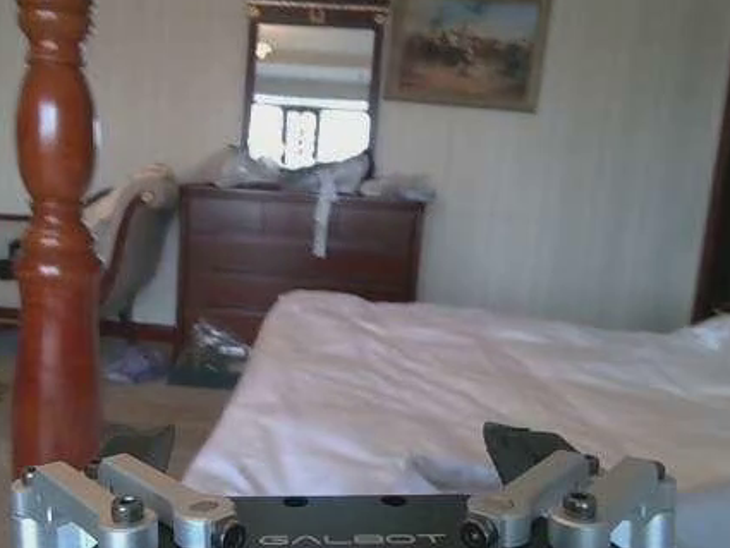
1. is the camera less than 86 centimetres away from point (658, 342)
no
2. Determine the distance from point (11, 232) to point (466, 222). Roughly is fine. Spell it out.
two hundred forty-eight centimetres
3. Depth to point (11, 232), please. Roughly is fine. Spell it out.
three hundred forty-seven centimetres
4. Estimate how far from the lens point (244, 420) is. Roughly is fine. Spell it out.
eighty-six centimetres
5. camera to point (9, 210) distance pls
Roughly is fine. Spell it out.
three hundred sixty-three centimetres
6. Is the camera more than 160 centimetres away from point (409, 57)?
yes
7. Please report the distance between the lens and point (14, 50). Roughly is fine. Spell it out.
three hundred fifty-two centimetres
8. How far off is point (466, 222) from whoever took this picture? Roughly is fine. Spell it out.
three hundred seventy-nine centimetres
